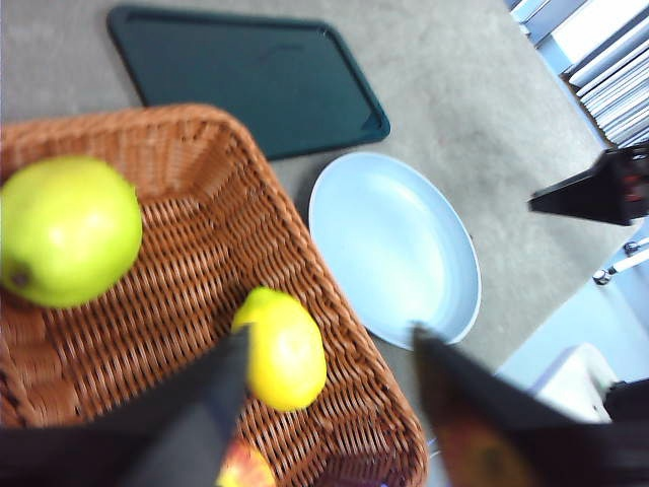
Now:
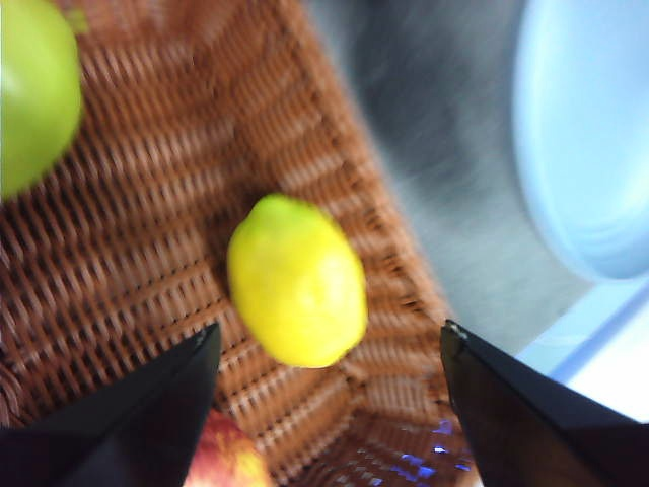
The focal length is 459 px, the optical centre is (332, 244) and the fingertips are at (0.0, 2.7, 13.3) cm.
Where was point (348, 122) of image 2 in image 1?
[306, 237]
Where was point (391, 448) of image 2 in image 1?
[360, 479]
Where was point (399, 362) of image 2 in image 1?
[357, 407]
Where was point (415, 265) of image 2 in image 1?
[360, 328]
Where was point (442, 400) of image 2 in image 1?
[391, 429]
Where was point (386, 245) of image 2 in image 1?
[339, 315]
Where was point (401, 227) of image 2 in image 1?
[347, 304]
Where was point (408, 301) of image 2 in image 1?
[358, 356]
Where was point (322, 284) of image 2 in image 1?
[298, 340]
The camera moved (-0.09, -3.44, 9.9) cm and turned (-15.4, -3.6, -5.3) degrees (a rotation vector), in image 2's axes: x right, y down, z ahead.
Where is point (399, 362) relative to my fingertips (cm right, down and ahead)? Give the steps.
In image 1: (357, 407)
Lens distortion: small
Corrected for the turn = (357, 407) rotated by (15.4, 3.6, 5.3) degrees = (375, 281)
Parallax in y = 281 − 362 = -81 px
Pixels from centre = 281 − 244 = 37 px
Depth = (focal length × move down − pixels from centre × move ahead) / parallax = (459 × (-3.44) − 37 × 9.9) / (-81) = (-1578.96 − 366.3) / (-81) = -1945.26 / (-81) = 24.0 cm
Right of the camera = (x − centre x) × depth / focal length = (399 − 332) × 24.0 / 459 = 3.5 cm
Down from the camera = (y − centre y) × depth / focal length = (362 − 244) × 24.0 / 459 = 6.2 cm
Offset = (right, down, depth) − fingertips = (3.5, 6.2, 24.0) − (0.0, 2.7, 13.3) = (3.5, 3.5, 10.7) cm
Between the fingers? no
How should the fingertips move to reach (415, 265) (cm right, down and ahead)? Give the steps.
In image 1: (360, 328)
Lens distortion: small
Corrected for the turn = (360, 328) rotated by (15.4, 3.6, 5.3) degrees = (387, 207)
Parallax in y = 207 − 265 = -58 px
Pixels from centre = 207 − 244 = -37 px
Depth = (focal length × move down − pixels from centre × move ahead) / parallax = (459 × (-3.44) − (-37) × 9.9) / (-58) = (-1578.96 − (-366.3)) / (-58) = -1212.66 / (-58) = 20.9 cm
Right of the camera = (x − centre x) × depth / focal length = (415 − 332) × 20.9 / 459 = 3.8 cm
Down from the camera = (y − centre y) × depth / focal length = (265 − 244) × 20.9 / 459 = 1.0 cm
Offset = (right, down, depth) − fingertips = (3.8, 1.0, 20.9) − (0.0, 2.7, 13.3) = (3.8, -1.7, 7.6) cm
Between the fingers? no
